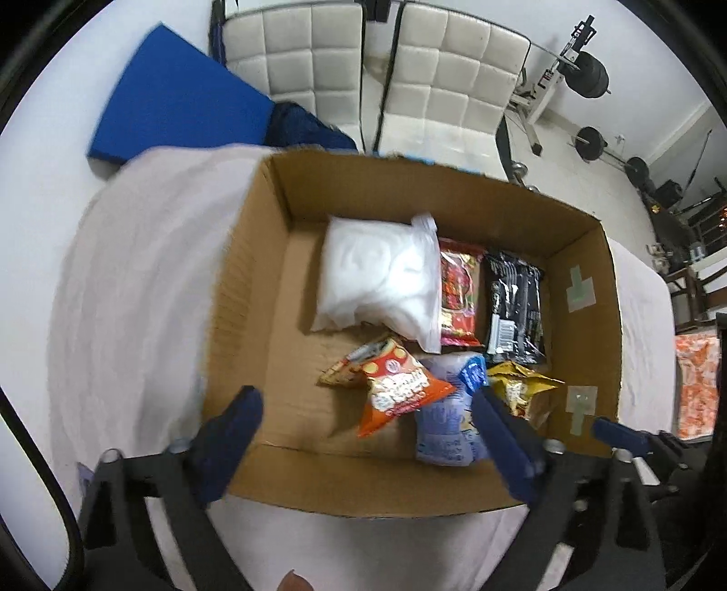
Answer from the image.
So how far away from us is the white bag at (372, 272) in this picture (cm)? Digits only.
21.7
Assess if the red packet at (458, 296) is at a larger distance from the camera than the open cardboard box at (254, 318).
yes
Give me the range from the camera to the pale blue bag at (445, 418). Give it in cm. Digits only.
20.6
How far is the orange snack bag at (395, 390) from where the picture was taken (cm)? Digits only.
20.2
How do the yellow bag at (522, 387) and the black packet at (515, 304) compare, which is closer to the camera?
yellow bag
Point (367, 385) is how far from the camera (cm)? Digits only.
24.4
